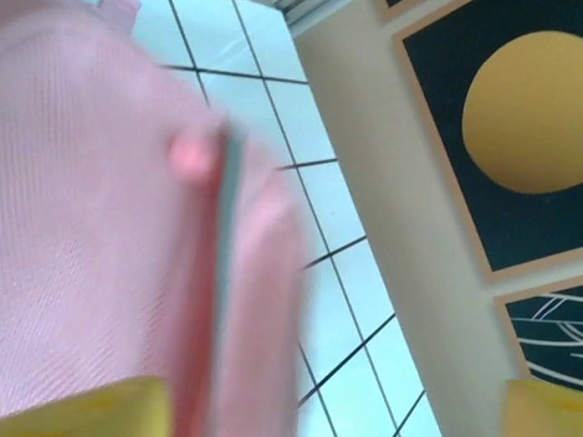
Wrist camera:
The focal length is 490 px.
Operator: Is the surface at (487, 13) farther from the camera than the surface at (159, 34)?
(A) Yes
(B) No
Robot: (A) Yes
Operator: please estimate depth for the surface at (516, 32)
(A) 20.9 inches
(B) 31.1 inches
Robot: (A) 20.9 inches
Operator: I'd like the distance from the camera to the surface at (556, 88).
(A) 20.5 inches
(B) 41.5 inches
(C) 29.2 inches
Robot: (A) 20.5 inches
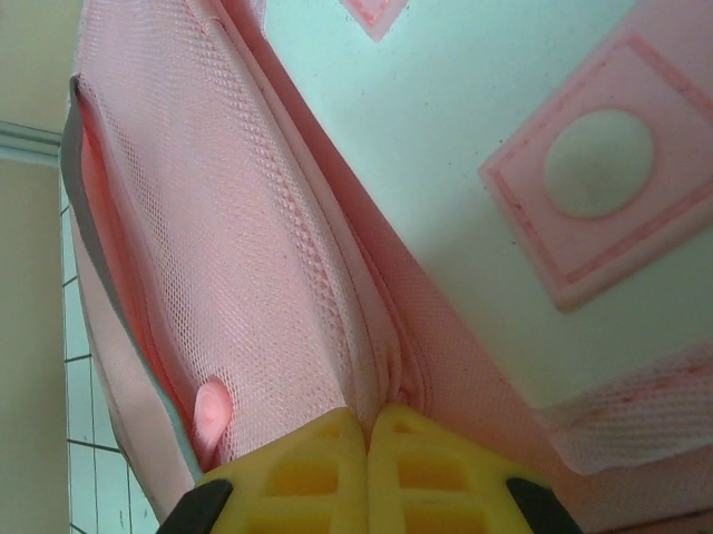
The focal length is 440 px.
Operator: Is the surface at (417, 483) farther from the camera than the surface at (68, 395)?
(A) Yes
(B) No
Robot: (B) No
Operator: please estimate depth for the surface at (358, 366)
(A) 7.6 inches
(B) 3.7 inches
Robot: (B) 3.7 inches
Operator: I'd like the distance from the camera to the surface at (226, 383).
(A) 2.5 inches
(B) 11.1 inches
(C) 5.3 inches
(D) 23.2 inches
Robot: (C) 5.3 inches
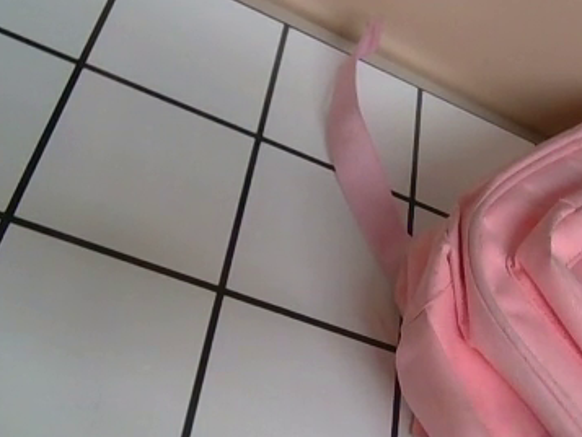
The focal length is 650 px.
Operator: Is the surface at (326, 248) farther from the camera than the surface at (538, 237)?
(A) Yes
(B) No
Robot: (A) Yes
Operator: please estimate depth for the surface at (0, 150)
(A) 3.1 inches
(B) 11.9 inches
(C) 7.6 inches
(D) 4.9 inches
Robot: (B) 11.9 inches
Operator: I'd like the distance from the camera to the surface at (538, 393).
(A) 2.6 inches
(B) 5.1 inches
(C) 9.9 inches
(D) 1.3 inches
Robot: (C) 9.9 inches
